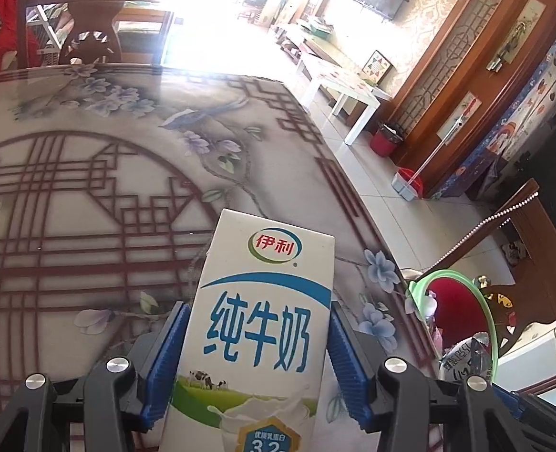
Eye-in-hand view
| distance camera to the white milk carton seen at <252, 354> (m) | 0.09 |
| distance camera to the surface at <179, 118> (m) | 0.41 |
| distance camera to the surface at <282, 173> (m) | 0.42 |
